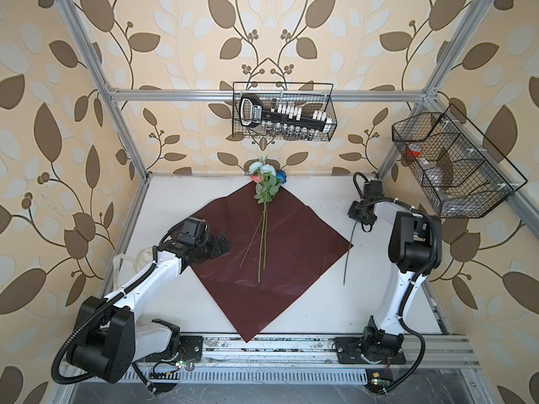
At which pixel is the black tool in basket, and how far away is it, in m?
(251, 113), 0.881 m
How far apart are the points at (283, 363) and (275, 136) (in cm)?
85.8
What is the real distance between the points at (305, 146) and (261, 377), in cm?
89.5
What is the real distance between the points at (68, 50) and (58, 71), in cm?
11.5
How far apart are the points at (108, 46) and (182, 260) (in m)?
0.767
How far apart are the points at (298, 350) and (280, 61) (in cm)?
94.6
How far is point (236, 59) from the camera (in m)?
0.852
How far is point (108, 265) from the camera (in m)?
0.988
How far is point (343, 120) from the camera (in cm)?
103.8
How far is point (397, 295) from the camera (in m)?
0.606
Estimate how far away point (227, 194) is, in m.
1.157
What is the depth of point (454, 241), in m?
0.829
